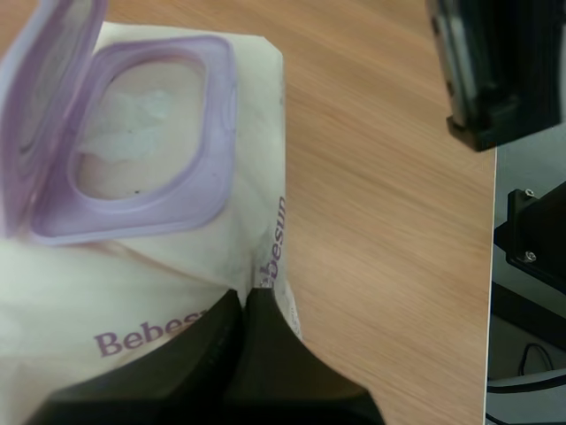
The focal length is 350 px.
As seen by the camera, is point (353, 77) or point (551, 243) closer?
point (551, 243)

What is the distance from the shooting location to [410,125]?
0.306 metres

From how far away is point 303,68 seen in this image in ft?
1.012

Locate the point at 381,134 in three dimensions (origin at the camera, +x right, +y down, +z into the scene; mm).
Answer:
(77, -65, 288)

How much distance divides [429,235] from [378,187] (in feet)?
0.161

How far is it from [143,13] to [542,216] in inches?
14.74

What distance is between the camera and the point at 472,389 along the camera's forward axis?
0.618 ft

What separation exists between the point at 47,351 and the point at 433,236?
0.224 metres

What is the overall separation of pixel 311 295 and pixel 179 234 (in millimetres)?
103

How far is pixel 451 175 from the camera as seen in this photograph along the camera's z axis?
28.3 cm

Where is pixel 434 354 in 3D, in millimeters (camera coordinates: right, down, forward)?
(82, 81, 194)

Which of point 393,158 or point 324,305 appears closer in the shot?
point 324,305

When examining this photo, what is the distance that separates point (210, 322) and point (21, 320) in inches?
2.39

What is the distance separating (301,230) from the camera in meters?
0.214

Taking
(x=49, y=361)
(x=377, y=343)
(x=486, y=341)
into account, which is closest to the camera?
(x=49, y=361)

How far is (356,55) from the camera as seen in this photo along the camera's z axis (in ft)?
1.136

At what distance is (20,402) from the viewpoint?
10.2 cm

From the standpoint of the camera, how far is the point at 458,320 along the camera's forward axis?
210 millimetres

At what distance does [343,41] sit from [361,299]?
0.276 meters

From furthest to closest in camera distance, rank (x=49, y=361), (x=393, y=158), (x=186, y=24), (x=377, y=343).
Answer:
(x=186, y=24) > (x=393, y=158) > (x=377, y=343) > (x=49, y=361)

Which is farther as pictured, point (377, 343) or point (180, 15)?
point (180, 15)

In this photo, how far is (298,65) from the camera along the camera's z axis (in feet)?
1.016

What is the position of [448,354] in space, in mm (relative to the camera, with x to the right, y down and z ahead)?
(92, 82, 196)
